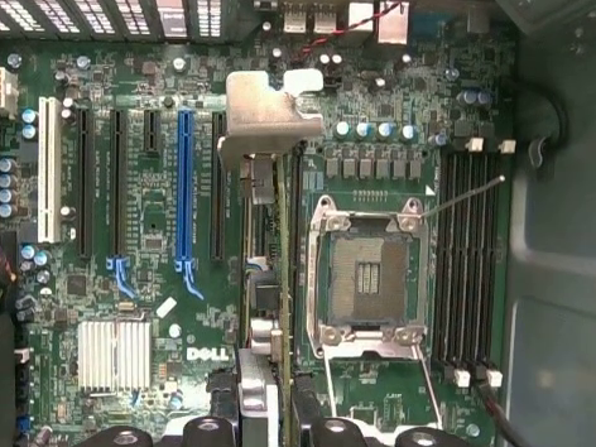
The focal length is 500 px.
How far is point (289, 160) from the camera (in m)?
0.306
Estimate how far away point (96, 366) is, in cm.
30.6
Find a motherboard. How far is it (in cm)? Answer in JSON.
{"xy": [154, 251], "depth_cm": 30.9}
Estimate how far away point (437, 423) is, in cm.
31.7
